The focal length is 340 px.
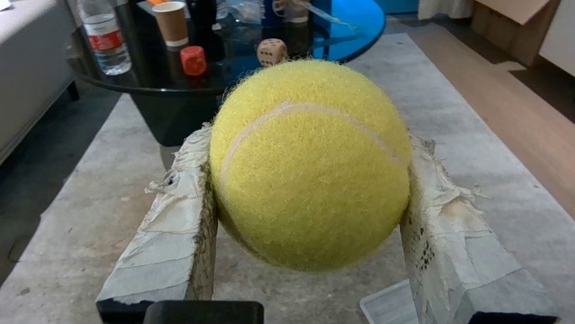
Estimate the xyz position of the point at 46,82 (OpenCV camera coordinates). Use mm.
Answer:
(-887, -294, 1228)

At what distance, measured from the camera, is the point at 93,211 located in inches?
40.79

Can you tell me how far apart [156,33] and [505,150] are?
1.184 metres

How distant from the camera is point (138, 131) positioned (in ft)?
4.439

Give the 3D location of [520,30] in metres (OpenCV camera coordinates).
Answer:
(1.094, -0.618, 1.636)

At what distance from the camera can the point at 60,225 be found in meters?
0.996

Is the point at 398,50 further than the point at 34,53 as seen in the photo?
Yes

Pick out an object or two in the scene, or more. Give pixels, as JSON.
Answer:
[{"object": "clear box", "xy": [391, 306]}, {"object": "fuzzy yellow-green tennis ball", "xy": [310, 162]}]

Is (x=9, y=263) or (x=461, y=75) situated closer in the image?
(x=9, y=263)

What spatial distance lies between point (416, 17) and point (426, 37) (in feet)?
1.028

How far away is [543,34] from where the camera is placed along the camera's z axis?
1512mm

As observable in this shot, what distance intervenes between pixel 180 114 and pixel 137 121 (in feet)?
1.155

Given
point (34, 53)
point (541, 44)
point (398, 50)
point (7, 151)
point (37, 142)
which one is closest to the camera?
point (7, 151)

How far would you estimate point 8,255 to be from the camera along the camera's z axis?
923 mm

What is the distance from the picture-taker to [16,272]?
0.881 metres

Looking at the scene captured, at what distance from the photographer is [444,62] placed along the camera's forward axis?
1.708 metres

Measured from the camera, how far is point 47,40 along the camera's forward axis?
1.239 m

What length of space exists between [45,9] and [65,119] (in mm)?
437
